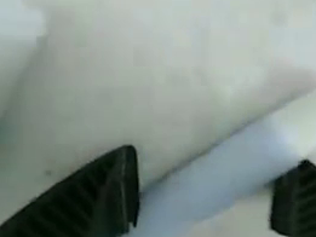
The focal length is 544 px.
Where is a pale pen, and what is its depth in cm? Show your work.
Location: (249, 151)
Endpoints: (210, 148), (242, 199)
Apparent size = sqrt((242 - 210)^2 + (199 - 148)^2) = 60 px
Real size ≈ 1.3 cm
Depth = focal length * real size / apparent size = 544 * 1.3 / 60 = 11.8 cm
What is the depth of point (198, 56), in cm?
10.9
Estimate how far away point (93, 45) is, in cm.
10.9
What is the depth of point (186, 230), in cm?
12.7
